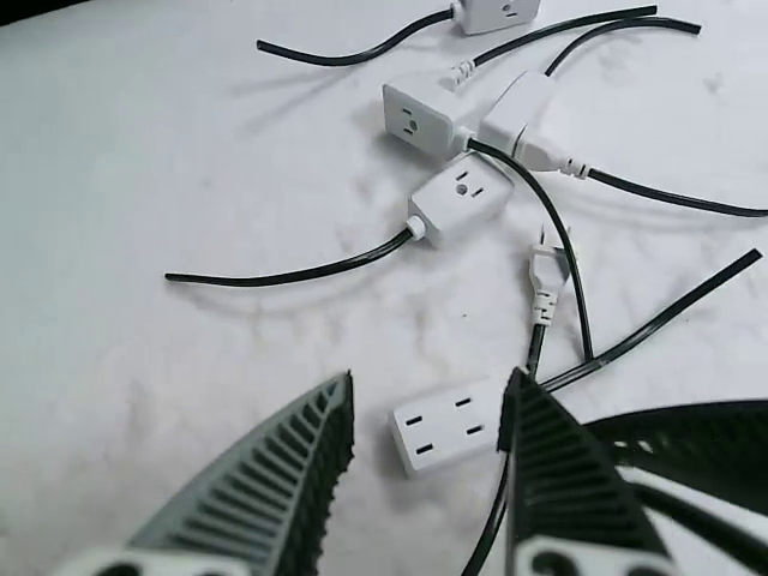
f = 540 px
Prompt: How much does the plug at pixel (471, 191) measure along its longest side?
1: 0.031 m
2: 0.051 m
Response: 2

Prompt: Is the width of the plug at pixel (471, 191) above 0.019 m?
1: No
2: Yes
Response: 2

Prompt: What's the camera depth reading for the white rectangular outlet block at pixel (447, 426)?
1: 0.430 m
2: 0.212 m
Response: 2

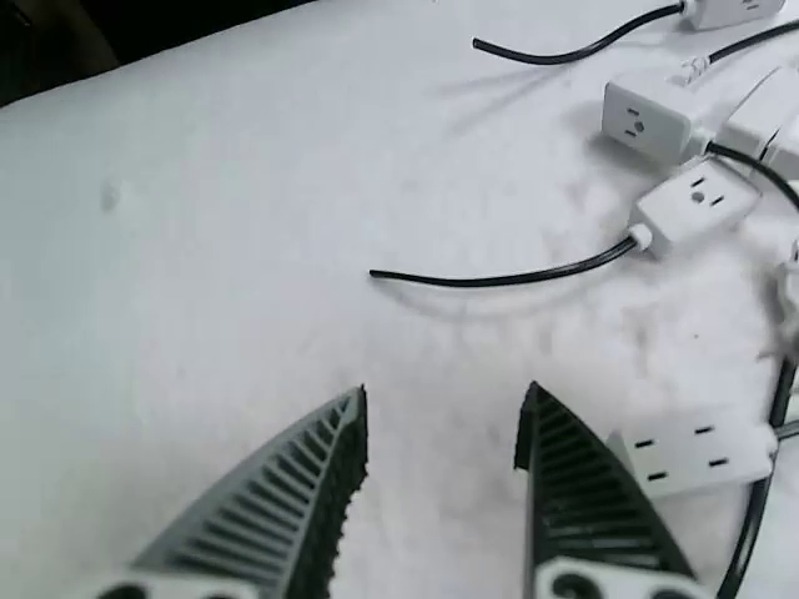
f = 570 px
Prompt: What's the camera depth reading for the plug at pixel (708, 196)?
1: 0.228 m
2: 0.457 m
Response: 1

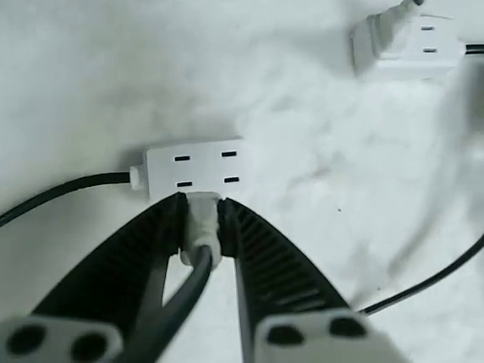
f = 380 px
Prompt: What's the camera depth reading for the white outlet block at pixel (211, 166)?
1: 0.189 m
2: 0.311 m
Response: 1

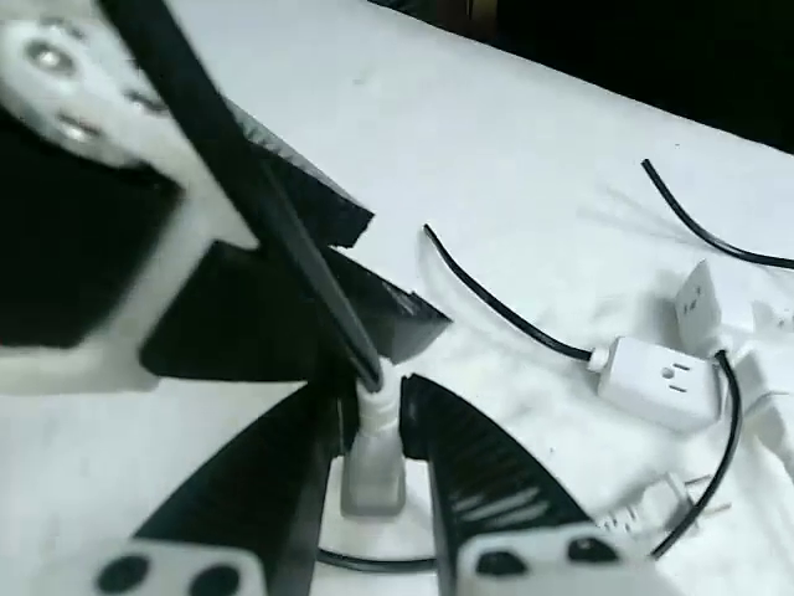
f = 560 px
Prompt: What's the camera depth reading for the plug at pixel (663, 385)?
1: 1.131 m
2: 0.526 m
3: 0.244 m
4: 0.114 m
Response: 3

